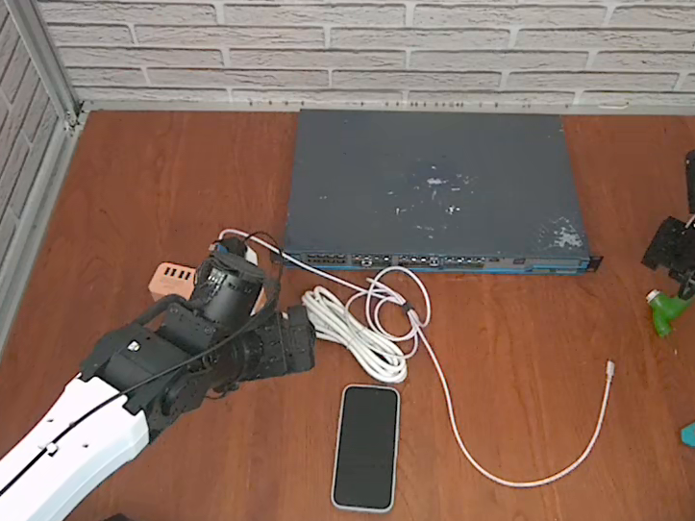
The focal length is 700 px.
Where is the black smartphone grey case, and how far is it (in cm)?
(365, 474), 83.6 cm
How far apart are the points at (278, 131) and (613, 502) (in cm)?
74.9
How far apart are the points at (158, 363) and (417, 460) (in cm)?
43.5
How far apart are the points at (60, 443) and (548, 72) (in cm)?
97.2
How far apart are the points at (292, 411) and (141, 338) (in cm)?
38.5
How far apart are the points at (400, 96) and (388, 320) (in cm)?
45.0
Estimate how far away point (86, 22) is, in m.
1.13
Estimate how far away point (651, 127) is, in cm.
122.1
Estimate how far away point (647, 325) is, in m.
0.97
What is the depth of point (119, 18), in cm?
112.7
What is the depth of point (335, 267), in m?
1.02
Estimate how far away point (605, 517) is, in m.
0.82
